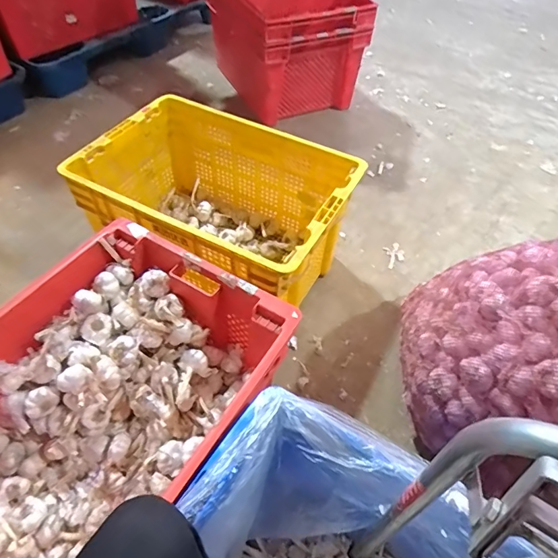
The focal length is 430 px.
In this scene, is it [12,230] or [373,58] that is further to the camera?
[373,58]

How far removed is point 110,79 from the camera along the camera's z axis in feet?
5.942

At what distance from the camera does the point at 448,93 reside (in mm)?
1941

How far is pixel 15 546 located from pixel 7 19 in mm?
1514

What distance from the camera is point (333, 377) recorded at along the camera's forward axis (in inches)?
39.44

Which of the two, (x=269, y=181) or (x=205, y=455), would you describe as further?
(x=269, y=181)

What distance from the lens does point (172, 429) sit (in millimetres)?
775

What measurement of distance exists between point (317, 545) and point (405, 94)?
1.807m

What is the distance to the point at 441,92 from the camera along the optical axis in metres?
1.946

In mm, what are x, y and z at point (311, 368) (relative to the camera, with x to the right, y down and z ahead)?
(77, 212, 1012)

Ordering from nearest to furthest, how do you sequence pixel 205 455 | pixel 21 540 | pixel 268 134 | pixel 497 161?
pixel 205 455 < pixel 21 540 < pixel 268 134 < pixel 497 161

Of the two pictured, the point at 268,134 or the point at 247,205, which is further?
the point at 247,205

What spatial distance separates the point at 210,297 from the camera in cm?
77.6

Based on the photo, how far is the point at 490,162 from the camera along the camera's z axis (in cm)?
161.1

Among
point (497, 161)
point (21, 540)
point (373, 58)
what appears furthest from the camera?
point (373, 58)

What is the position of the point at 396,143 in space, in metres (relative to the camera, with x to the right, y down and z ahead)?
(0.460, -0.529, 1.670)

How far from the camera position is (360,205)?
4.699ft

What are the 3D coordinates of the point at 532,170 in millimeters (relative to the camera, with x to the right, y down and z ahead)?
(951, -406, 1604)

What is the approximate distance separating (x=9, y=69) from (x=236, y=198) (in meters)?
1.028

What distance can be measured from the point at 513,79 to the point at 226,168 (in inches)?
68.46

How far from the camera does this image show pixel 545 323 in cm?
61.4

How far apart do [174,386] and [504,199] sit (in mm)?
1276

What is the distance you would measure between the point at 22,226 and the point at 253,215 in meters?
0.679
